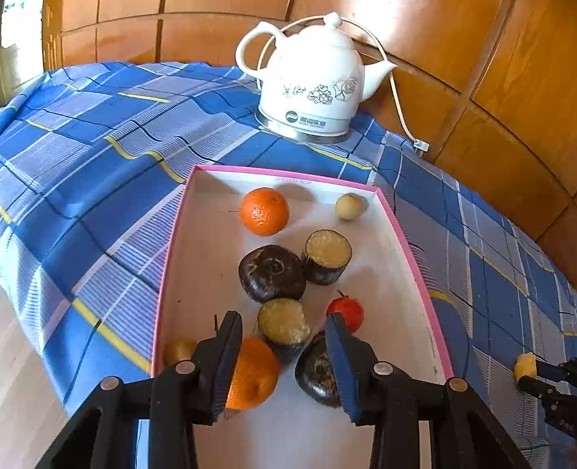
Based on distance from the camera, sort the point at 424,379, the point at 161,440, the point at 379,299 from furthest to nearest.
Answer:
the point at 379,299, the point at 424,379, the point at 161,440

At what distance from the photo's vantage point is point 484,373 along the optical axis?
17.6cm

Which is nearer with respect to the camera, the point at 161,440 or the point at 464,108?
the point at 161,440

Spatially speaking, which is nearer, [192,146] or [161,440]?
[161,440]

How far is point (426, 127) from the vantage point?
44.4cm

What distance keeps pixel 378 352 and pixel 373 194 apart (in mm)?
156

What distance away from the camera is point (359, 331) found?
178 mm

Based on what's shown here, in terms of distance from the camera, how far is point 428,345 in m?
0.164

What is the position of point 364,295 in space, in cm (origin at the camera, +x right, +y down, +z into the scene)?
(6.2, 4.9, 20.0)

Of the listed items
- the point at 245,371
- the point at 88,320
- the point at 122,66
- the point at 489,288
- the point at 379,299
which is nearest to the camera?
the point at 245,371

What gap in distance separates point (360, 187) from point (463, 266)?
0.573ft

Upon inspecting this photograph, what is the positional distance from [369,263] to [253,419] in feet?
0.524

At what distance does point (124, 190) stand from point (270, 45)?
467 millimetres

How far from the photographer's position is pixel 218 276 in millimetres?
181

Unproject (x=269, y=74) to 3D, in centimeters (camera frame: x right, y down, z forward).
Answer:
(-2.6, -23.0, 32.0)

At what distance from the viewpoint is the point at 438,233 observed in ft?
0.972

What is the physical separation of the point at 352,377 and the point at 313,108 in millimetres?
329

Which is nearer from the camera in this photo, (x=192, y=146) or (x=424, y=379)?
(x=424, y=379)

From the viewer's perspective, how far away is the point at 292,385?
14.2cm

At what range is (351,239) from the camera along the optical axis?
239mm

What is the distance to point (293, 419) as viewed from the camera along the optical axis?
12.7 cm

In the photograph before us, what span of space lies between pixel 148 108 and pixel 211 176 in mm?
256

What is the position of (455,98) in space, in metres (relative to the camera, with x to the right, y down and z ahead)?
(0.328, -0.272, 0.379)
